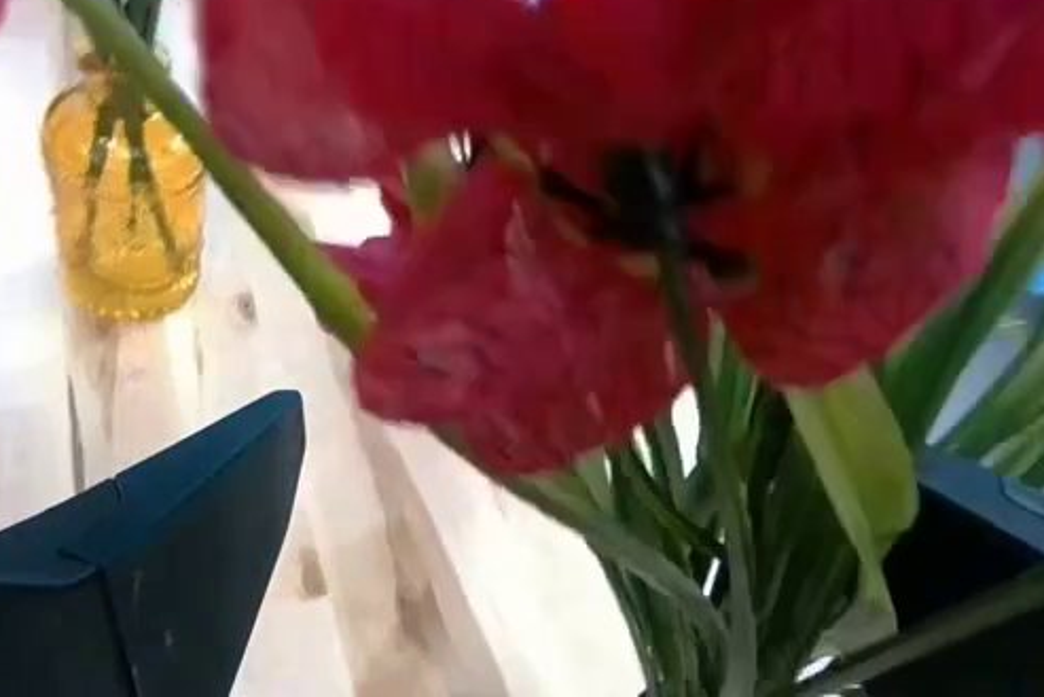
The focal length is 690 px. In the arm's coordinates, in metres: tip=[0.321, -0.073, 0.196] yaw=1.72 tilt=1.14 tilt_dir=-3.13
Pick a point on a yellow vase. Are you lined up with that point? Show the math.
Yellow vase: at (126, 168)
Where the gripper would land if lowered vertically: below the image
Gap right in the image ≈ -0.128 m
Gap up in the image ≈ 0.173 m
Image right, in the arm's axes = (cos(yaw), sin(yaw)) = (cos(1.72), sin(1.72)) = (-0.149, 0.989)
Image up, in the arm's axes = (-sin(yaw), cos(yaw)) = (-0.989, -0.149)
Move = gap right * image right + gap up * image up = -0.128 * (-0.149, 0.989) + 0.173 * (-0.989, -0.149) = (-0.152, -0.152) m
New position = tip + move = (0.321, -0.073) + (-0.152, -0.152) = (0.169, -0.225) m
Distance to move = sqrt((-0.152)^2 + (-0.152)^2) = 0.215 m
Lined up (within 0.02 m)? 0.215 >= 0.02, so no
